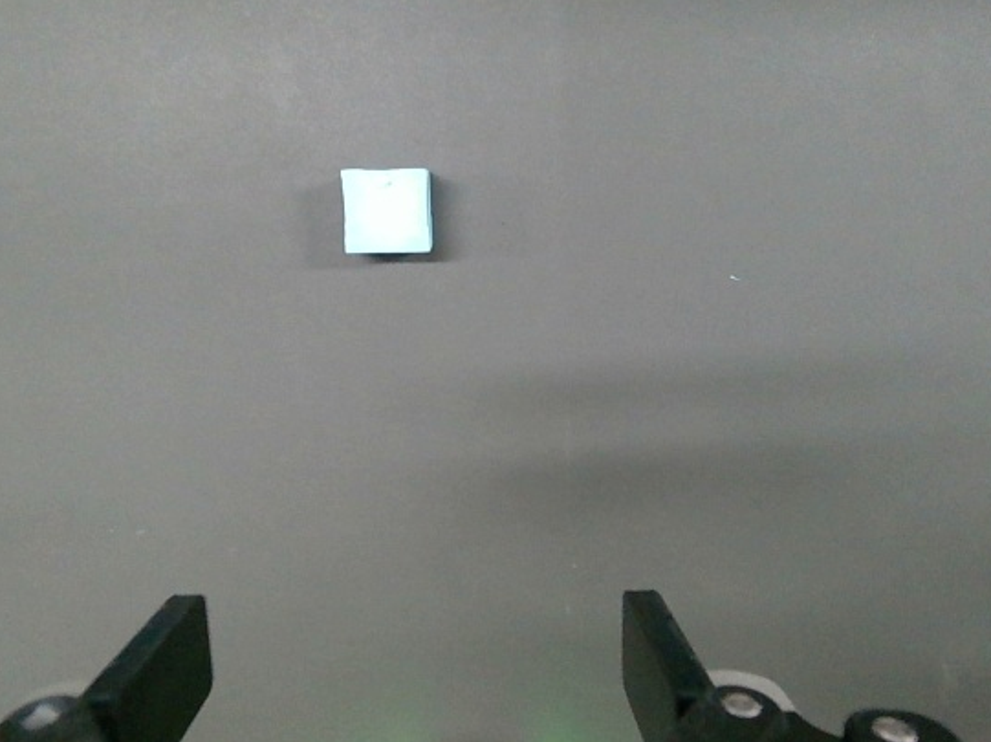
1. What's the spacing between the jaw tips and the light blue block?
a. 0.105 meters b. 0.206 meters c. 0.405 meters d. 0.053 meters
c
